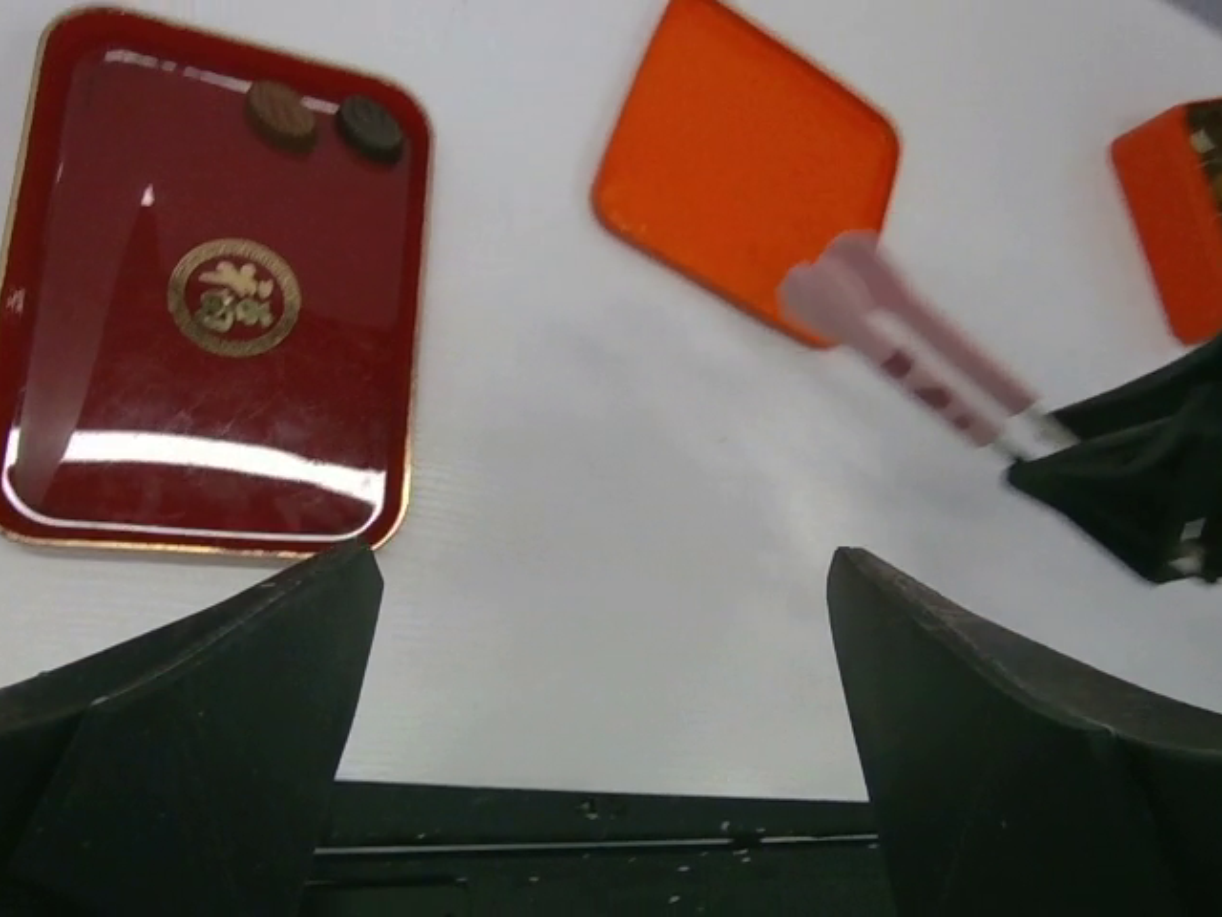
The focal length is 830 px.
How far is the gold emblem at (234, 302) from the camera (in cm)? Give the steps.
Actual size ≈ 5.6 cm
Edges: (234, 239), (234, 356)
Size in the image = 356 − 239 = 117 px
Distance from the camera = focal length × actual size / size in the image = 830 × 5.6 / 117 = 39.7 cm
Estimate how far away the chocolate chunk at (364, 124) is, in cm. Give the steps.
Actual size ≈ 3.4 cm
Edges: (340, 109), (401, 149)
Size in the image = √((401 − 340)² + (149 − 109)²) = 73 px
Distance from the camera = focal length × actual size / size in the image = 830 × 3.4 / 73 = 38.7 cm
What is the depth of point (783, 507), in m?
0.486
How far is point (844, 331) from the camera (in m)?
0.388
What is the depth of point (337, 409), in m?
0.390
